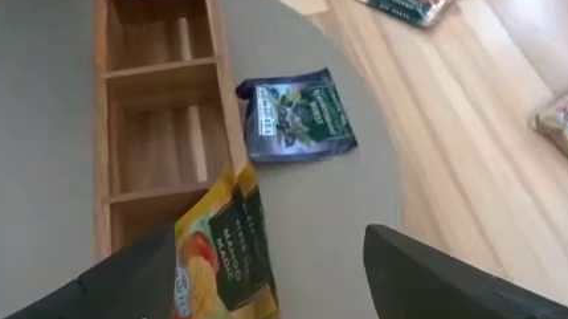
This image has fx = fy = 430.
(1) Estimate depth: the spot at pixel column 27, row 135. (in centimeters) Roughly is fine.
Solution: Roughly 27 cm.
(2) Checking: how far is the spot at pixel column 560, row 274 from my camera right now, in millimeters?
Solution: Roughly 256 mm.
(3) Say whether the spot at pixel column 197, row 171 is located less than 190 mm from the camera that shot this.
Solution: No.
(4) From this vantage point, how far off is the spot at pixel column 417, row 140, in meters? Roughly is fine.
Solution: Roughly 0.29 m.
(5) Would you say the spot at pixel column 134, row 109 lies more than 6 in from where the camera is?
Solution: Yes.
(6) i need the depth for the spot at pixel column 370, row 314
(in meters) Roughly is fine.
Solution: Roughly 0.24 m.
